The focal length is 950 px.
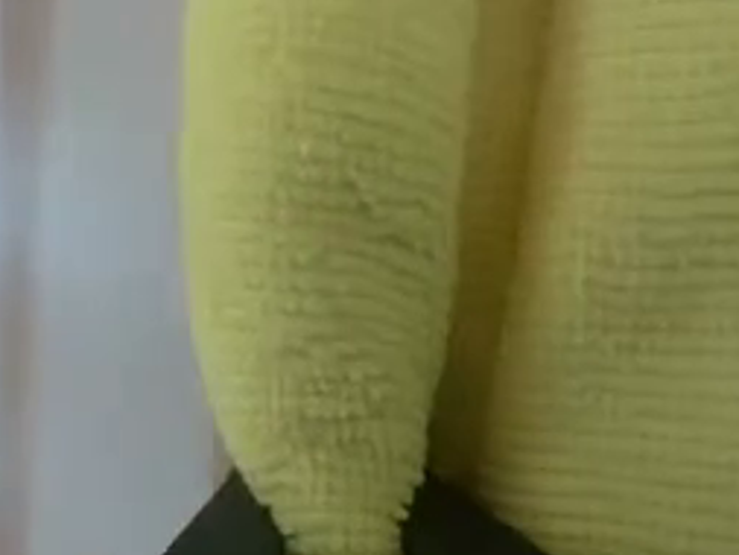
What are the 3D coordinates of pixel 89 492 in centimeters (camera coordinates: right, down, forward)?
(-4.0, 3.1, 13.1)

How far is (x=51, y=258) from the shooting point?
5.23 inches

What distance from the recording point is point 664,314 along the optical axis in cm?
8.7

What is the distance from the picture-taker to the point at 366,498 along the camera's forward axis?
83 millimetres

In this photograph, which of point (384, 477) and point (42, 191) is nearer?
point (384, 477)

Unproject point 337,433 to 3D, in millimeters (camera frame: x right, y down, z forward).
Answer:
(-3, 14, 83)

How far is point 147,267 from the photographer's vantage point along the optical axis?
12.6 centimetres

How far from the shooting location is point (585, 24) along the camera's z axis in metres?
0.09

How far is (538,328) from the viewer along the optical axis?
0.09 meters

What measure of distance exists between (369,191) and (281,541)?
0.106 ft

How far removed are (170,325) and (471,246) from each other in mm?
49

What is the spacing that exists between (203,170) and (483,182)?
1.05 inches

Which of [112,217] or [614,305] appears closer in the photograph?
[614,305]

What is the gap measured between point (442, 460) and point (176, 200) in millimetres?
53

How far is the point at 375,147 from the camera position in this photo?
0.09 meters

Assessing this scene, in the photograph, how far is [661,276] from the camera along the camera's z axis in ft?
0.28

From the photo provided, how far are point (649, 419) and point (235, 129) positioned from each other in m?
0.04

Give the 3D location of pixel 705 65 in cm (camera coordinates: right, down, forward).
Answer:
(2.8, -1.8, 8.6)

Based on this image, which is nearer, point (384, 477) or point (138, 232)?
point (384, 477)

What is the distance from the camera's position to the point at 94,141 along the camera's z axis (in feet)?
0.42

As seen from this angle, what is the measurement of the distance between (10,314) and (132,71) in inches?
1.61
